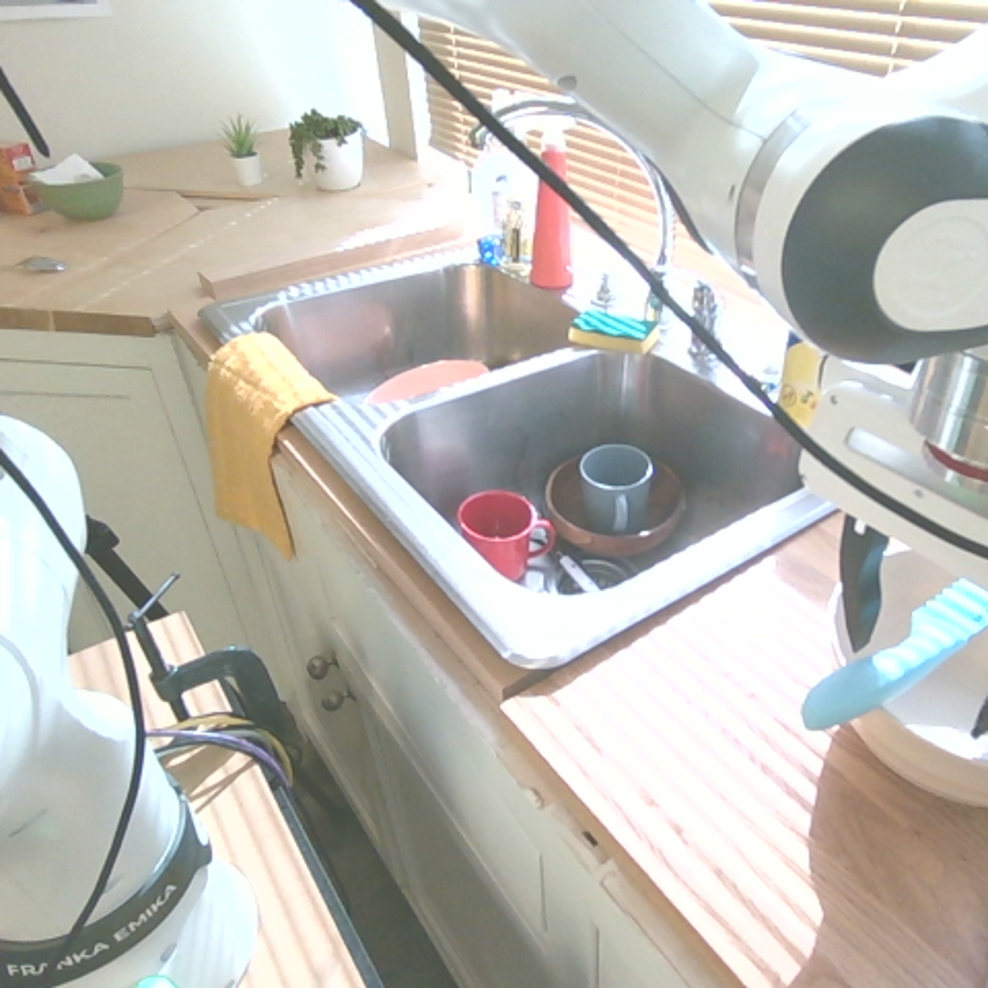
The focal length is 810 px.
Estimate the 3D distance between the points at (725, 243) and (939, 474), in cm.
16.1
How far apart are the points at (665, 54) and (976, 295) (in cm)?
16.0
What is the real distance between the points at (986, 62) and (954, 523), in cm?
21.0
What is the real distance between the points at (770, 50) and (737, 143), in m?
0.058
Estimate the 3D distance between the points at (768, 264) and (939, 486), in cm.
17.1
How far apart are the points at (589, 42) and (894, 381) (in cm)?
21.8
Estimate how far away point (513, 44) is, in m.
0.310
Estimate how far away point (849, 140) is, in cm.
25.5
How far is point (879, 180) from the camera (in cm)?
25.1
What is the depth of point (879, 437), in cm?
41.5
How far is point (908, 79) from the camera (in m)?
0.264
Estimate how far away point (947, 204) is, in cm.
25.2
